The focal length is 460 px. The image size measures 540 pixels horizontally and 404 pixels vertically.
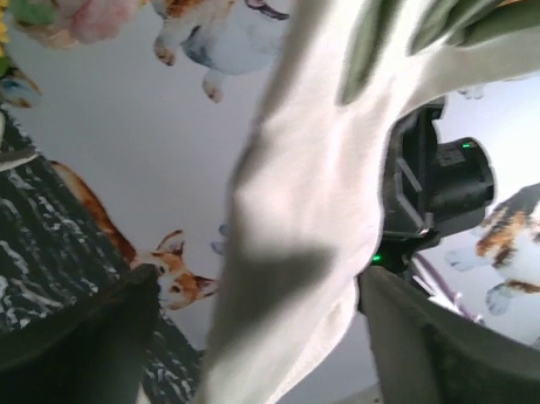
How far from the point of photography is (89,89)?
2.633ft

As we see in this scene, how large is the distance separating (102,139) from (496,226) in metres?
0.707

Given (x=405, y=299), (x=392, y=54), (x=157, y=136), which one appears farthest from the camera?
(x=157, y=136)

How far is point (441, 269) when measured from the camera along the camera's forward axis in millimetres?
819

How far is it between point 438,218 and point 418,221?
0.117m

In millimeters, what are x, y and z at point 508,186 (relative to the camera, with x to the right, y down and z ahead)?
(398, -25, 768)

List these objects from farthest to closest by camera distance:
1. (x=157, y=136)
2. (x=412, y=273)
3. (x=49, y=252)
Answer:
(x=157, y=136) > (x=49, y=252) > (x=412, y=273)

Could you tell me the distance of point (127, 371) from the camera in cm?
11.0

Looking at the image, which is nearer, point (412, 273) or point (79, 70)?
point (412, 273)

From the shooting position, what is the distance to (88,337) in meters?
0.087

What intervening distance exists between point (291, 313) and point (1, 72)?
0.841 m

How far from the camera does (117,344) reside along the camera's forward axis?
0.338 feet

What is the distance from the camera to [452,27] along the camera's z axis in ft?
0.471

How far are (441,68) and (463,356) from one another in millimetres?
120

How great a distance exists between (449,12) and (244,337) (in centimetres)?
11.6

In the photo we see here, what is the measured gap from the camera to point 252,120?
2.609 feet

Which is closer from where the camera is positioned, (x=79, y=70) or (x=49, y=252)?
(x=49, y=252)

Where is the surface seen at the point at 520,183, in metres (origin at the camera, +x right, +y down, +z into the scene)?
(0.416, -0.031, 0.765)

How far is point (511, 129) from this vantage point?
0.744 meters

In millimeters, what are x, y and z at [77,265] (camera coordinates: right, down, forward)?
(-292, 96, 688)

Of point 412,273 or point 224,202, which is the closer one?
point 412,273

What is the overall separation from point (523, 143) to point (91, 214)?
0.729m

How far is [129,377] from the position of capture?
0.368 feet
